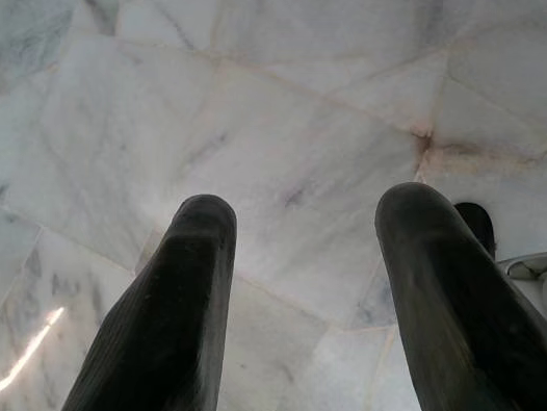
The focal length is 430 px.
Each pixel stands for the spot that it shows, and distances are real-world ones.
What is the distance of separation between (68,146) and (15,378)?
1.500 ft

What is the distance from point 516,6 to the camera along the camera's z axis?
22.23 inches

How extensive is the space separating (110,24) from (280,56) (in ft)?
1.08

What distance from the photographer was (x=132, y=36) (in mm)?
732

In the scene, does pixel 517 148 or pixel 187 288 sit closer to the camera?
pixel 187 288

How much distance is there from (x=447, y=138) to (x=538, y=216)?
0.525 feet

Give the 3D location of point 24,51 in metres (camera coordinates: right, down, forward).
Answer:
(-0.488, -0.302, 0.811)

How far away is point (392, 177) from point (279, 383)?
1.207 feet

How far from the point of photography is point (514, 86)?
56.9cm

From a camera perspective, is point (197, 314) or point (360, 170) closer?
point (197, 314)

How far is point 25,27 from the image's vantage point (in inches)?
31.97

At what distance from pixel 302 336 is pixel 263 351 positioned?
0.225ft

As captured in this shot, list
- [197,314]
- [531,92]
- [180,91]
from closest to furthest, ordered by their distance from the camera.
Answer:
[197,314], [531,92], [180,91]

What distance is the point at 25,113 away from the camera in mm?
806

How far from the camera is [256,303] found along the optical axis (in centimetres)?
67.8

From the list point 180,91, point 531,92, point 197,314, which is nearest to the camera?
point 197,314

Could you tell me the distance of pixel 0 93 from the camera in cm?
82.6

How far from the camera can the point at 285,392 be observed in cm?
66.7

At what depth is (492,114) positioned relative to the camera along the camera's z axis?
576 millimetres

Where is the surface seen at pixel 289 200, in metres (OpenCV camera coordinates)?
(0.025, -0.009, 0.661)

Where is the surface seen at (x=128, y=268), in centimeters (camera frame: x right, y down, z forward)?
(-25.5, 11.1, 74.2)

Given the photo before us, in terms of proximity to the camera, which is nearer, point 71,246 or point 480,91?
point 480,91

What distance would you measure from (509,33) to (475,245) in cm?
62.4
